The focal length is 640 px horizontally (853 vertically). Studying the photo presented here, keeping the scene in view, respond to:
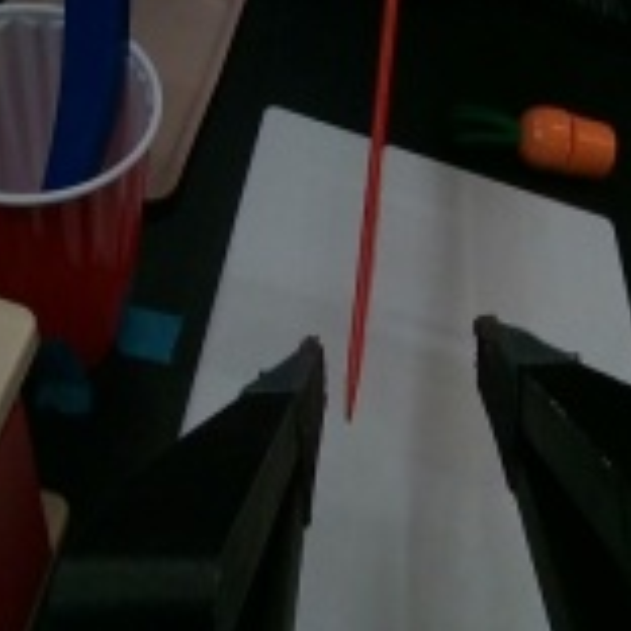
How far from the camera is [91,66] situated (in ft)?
0.904

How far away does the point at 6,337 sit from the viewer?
220 millimetres

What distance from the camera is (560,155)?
19.88 inches

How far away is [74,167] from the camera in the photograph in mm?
281

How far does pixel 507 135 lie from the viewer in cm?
51.1

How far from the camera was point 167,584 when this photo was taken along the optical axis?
0.245 ft
